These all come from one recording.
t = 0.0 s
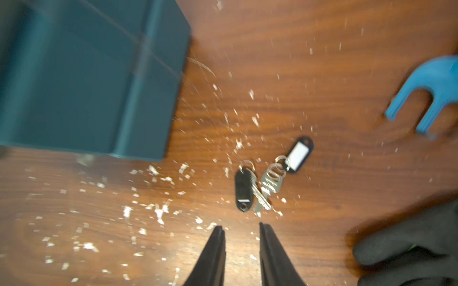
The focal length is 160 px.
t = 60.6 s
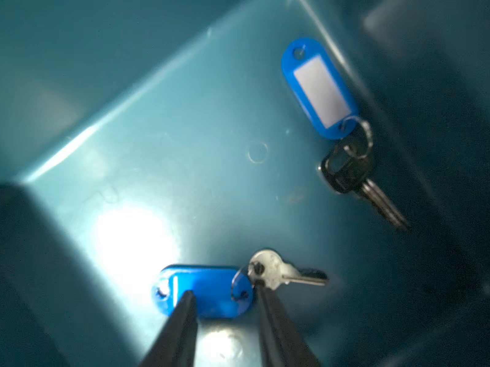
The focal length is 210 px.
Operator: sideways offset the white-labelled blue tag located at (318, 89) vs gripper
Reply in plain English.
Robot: For the fingers to line up with the white-labelled blue tag located at (318, 89), the hand should shift 4.4cm right.
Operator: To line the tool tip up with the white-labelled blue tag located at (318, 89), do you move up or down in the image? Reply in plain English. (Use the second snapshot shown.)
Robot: Aiming the end effector at the white-labelled blue tag located at (318, 89) requires, in the camera image, a move up.
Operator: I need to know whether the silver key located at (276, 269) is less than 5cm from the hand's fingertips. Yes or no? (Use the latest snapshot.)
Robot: yes
